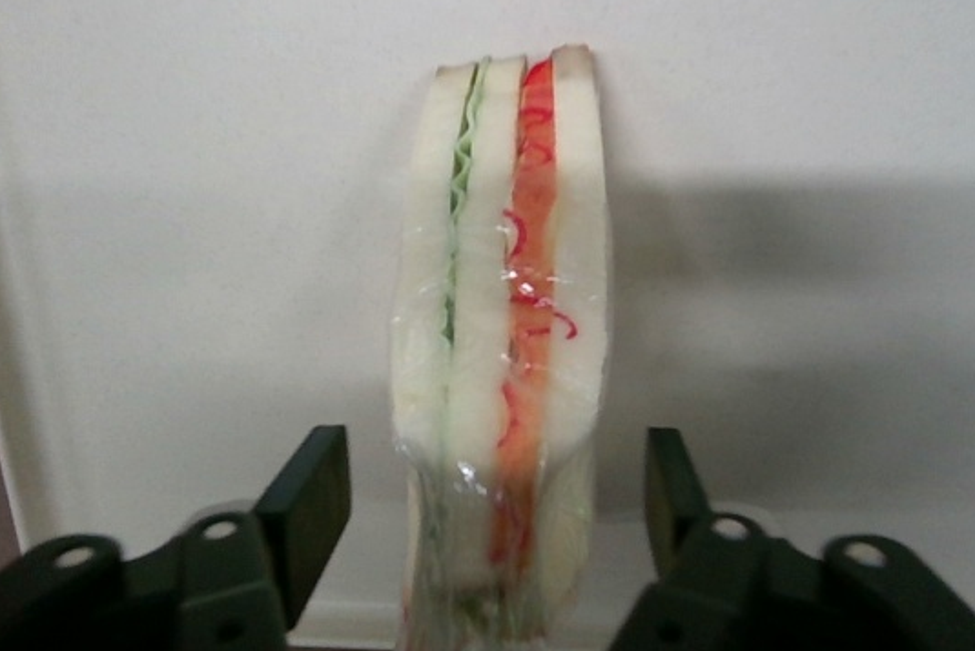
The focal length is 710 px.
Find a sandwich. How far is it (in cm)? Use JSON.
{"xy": [502, 345], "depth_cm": 14.5}
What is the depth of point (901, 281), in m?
0.215
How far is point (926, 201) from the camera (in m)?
0.210
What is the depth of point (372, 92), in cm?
21.5
